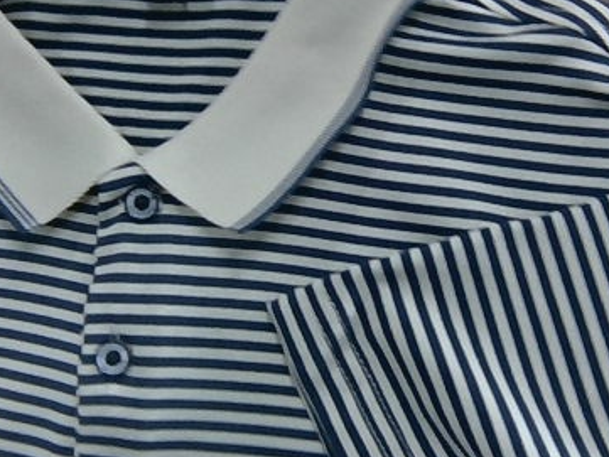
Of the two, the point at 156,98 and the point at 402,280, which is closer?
the point at 402,280

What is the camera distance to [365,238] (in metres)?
0.246

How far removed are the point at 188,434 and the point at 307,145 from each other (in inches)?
3.80

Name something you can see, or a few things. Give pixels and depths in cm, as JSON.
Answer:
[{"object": "cream collar", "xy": [216, 122], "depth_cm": 25.4}]

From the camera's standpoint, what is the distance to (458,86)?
9.60 inches

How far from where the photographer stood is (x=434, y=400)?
0.233 meters

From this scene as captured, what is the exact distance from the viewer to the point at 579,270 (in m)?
0.232

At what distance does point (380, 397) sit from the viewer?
0.237 meters

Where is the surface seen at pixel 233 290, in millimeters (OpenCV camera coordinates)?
(-22, 20, 250)

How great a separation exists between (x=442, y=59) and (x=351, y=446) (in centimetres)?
12.2

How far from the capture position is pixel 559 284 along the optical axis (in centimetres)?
23.3

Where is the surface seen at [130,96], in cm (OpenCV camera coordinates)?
(-5.9, -4.5, 26.5)

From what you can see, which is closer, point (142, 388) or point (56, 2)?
point (142, 388)

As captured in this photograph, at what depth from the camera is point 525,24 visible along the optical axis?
9.51 inches

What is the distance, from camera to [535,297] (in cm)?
23.3

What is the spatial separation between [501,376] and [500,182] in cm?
5.9

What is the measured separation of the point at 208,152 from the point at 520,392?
12.1cm
